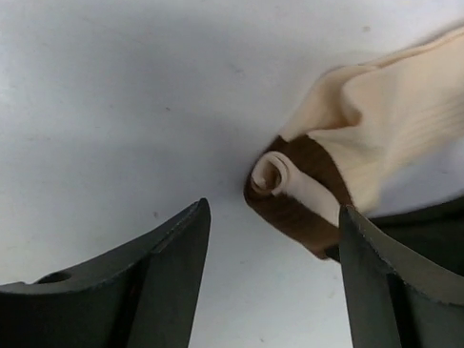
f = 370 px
**If the cream sock located at (393, 117) must leave the photo by the nearest side, which way does it travel, right or left?
A: right
B: left**
A: right

**Suppose a robot must pull the cream sock located at (393, 117), not push it, so it ends up further off-centre in the image. Which side of the cream sock located at (393, 117) should the gripper hold, left or right?
A: left
B: right**
B: right

